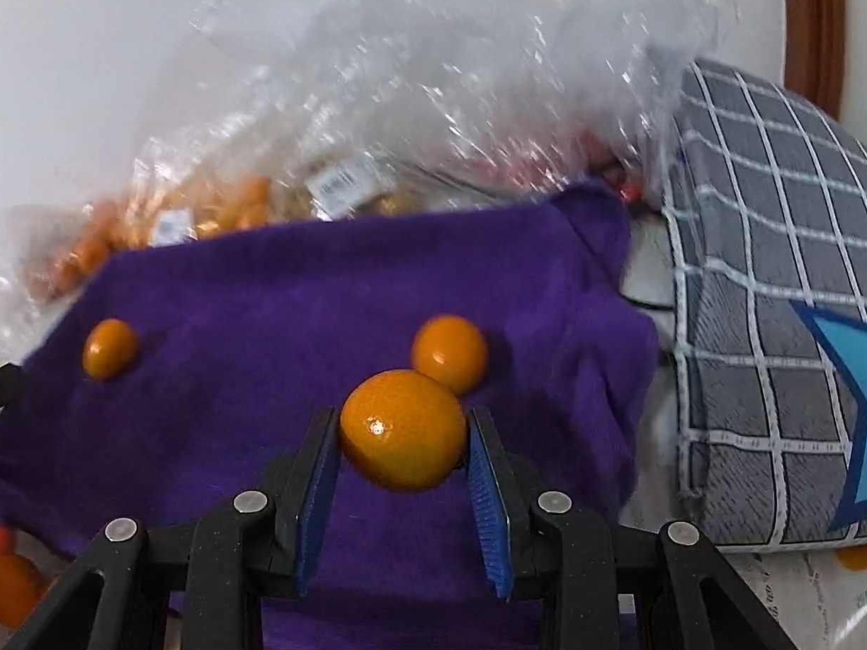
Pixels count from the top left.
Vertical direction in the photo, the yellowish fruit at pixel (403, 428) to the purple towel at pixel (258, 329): up.
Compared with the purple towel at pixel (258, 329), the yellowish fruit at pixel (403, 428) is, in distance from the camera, closer.
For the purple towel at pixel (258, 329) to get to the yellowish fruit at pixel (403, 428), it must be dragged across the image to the right.
